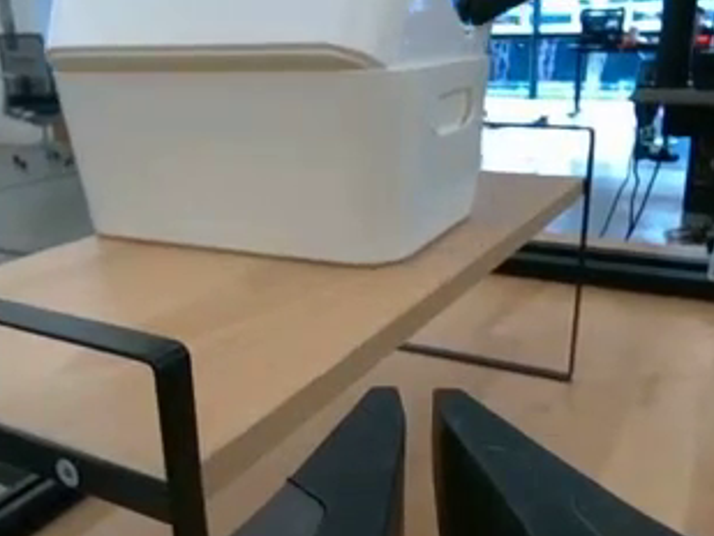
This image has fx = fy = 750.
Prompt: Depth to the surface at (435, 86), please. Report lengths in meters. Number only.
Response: 0.306

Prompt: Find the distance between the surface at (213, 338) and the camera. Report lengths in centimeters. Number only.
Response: 25.3

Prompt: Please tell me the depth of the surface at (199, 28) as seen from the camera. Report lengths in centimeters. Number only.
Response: 29.3

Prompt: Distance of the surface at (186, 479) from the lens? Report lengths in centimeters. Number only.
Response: 17.2

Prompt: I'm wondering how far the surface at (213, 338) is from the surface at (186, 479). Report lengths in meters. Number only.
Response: 0.085

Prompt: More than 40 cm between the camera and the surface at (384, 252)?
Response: No.

